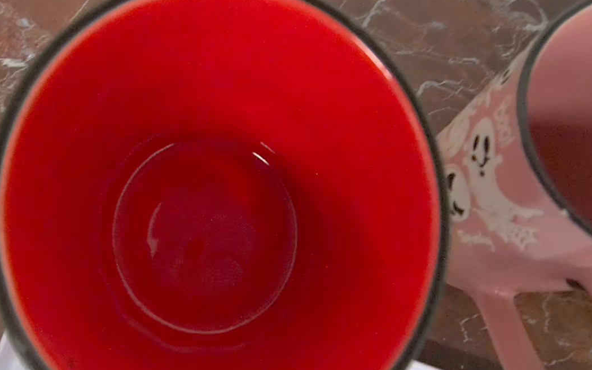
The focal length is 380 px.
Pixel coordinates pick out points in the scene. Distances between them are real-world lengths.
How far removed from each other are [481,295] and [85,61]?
0.198m

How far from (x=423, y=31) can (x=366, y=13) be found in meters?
0.039

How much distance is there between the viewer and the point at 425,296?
0.076 m

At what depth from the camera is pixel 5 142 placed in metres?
0.061

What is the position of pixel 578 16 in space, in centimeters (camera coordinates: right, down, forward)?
(8.7, -4.9, 14.6)

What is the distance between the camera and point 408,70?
0.899 feet

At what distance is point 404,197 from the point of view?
0.292 ft

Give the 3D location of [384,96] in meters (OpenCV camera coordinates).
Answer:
(0.017, -0.017, 0.088)

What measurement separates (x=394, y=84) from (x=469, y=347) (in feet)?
0.628

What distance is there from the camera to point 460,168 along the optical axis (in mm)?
166

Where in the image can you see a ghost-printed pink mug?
(513, 223)

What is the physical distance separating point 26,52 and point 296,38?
269 millimetres

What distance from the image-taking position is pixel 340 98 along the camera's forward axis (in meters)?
0.096

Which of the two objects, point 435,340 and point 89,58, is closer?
point 89,58

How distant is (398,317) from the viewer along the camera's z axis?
7.9cm

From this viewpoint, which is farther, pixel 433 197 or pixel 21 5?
pixel 21 5

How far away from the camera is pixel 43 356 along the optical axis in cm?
5.6

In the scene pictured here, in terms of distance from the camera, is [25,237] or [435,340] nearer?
[25,237]
